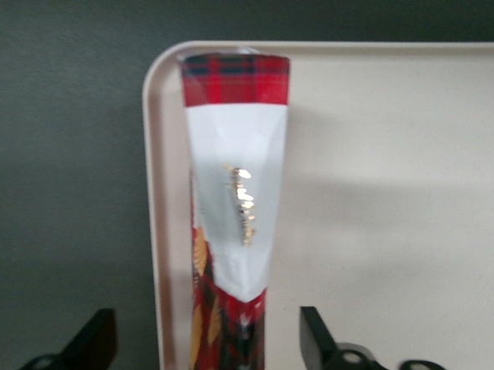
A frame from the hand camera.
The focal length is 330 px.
Q: How would the gripper need to translate, in its own coordinates, for its tips to touch the red cookie box @ <236, 212> (inches)? No need to be exact. Format: JSON Positive means right and up and forward.
A: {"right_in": 1, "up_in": 2, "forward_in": -2}
Q: How far in the gripper's pointing direction does the tray @ <379, 169> lie beyond the fingertips (inches)? No need to be exact. Format: JSON
A: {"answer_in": 3}
Q: With depth held fixed, what translation aligns the gripper with the tray @ <379, 169> (inches)? No need to be exact. Format: JSON Positive means right and up.
A: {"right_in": 5, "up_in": 3}
